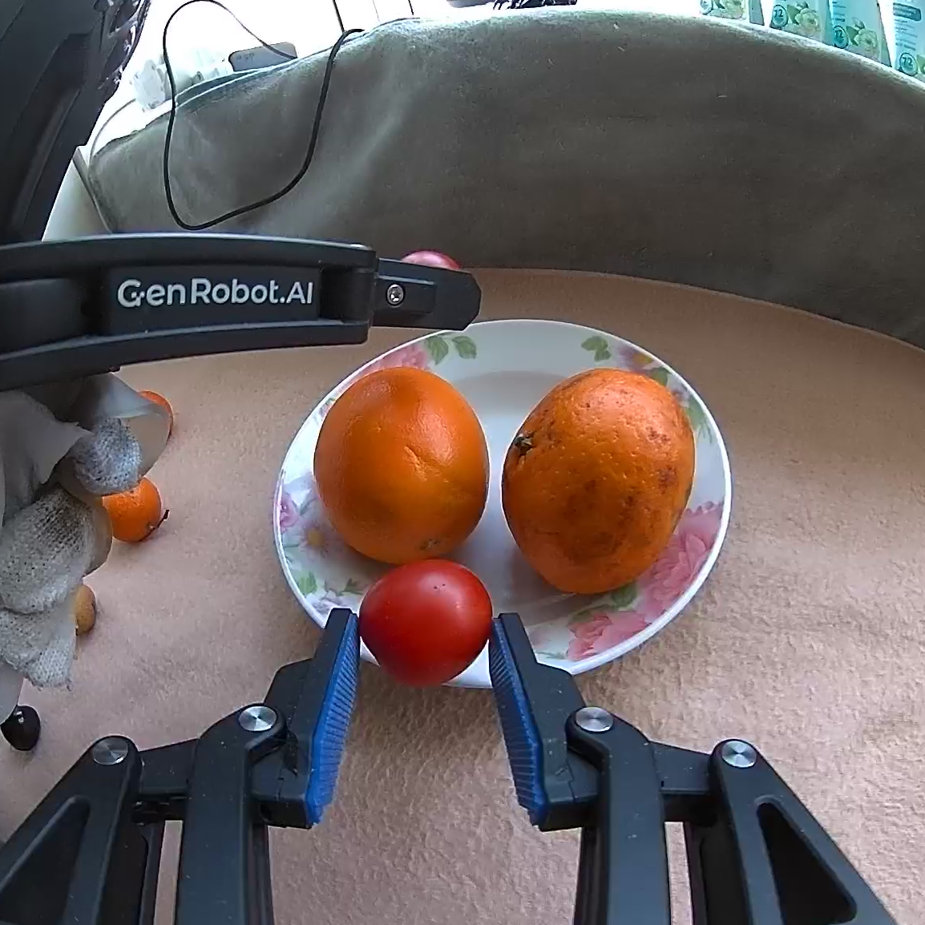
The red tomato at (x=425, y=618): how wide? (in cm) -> 3.1 cm.
